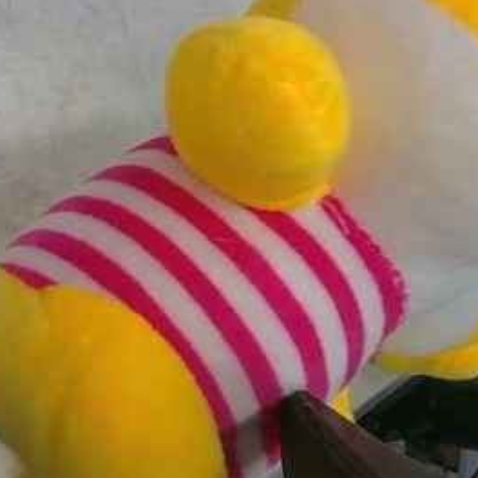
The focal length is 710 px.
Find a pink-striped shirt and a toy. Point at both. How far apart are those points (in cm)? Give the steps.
Pink-striped shirt: pixel (272, 303), depth ≈ 12.4 cm
Toy: pixel (426, 109), depth ≈ 12.4 cm
Offset across the image ≈ 4.4 cm
Depth offset = 12.4 - 12.4 = 0.0 cm
Straight-line distance = √(offset across the image² + depth offset²) = √(4.4² + 0.0²) = 4.4 cm
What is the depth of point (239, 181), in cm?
12.2
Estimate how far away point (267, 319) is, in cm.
12.3
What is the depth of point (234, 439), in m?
0.127
